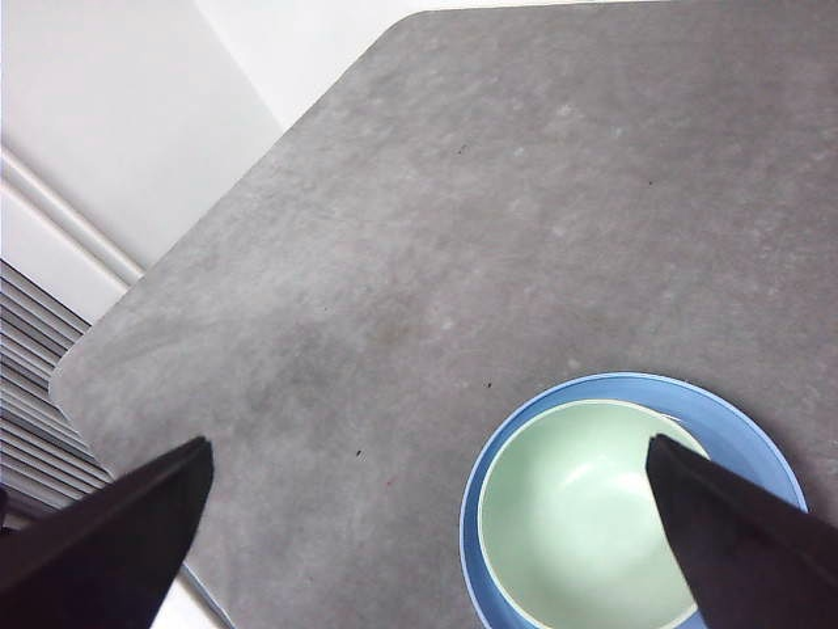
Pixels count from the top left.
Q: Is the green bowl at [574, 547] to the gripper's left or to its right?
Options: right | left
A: right
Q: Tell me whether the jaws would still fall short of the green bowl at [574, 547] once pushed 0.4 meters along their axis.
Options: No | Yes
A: No
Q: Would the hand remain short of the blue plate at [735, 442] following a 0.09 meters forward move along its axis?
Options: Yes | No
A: Yes
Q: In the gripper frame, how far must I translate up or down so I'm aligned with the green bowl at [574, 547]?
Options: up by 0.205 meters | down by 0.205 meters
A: down by 0.205 meters
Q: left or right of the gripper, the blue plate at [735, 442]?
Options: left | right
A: right
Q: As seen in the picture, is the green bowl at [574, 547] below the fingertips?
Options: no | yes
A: yes
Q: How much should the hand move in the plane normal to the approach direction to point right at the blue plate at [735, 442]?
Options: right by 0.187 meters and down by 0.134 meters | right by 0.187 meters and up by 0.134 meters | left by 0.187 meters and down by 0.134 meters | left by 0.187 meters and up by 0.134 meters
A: right by 0.187 meters and down by 0.134 meters
